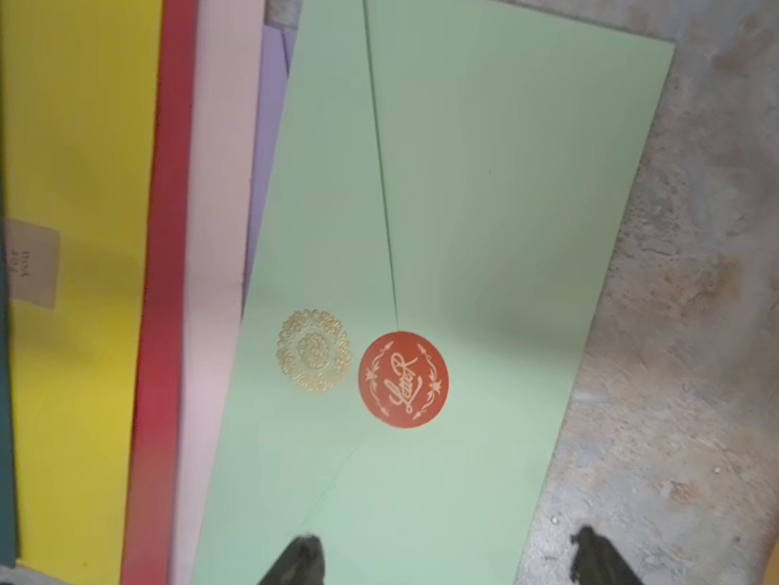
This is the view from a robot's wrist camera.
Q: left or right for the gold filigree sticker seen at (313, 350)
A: left
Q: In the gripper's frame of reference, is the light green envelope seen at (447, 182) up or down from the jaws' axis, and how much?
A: 4.5 cm up
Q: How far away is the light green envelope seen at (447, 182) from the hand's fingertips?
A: 10.0 cm
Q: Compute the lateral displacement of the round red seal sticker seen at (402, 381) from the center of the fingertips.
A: 1.6 cm to the left
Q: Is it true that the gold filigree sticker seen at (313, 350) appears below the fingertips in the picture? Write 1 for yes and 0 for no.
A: 0
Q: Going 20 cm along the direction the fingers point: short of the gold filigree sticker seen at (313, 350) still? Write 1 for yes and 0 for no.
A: 0
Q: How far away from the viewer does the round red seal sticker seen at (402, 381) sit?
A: 16.5 cm
